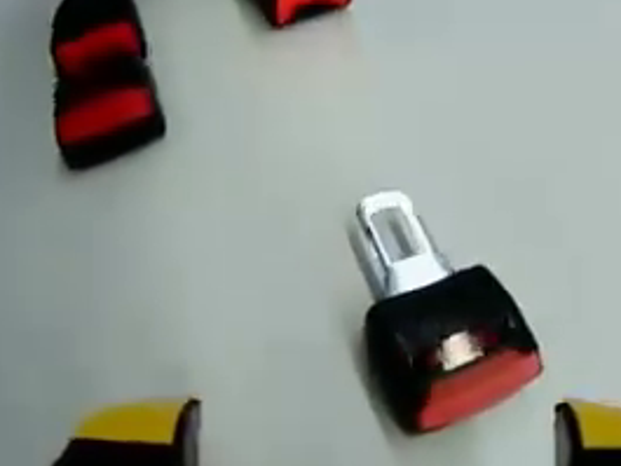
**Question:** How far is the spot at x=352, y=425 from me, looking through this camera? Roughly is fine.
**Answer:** 0.16 meters

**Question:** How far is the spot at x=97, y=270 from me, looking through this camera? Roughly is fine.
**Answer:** 0.19 meters

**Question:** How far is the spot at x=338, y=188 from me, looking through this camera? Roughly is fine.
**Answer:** 0.20 meters

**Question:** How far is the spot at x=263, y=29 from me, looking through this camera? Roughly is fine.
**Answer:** 0.25 meters

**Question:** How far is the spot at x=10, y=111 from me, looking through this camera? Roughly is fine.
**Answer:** 0.24 meters

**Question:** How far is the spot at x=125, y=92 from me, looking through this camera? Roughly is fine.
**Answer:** 0.20 meters

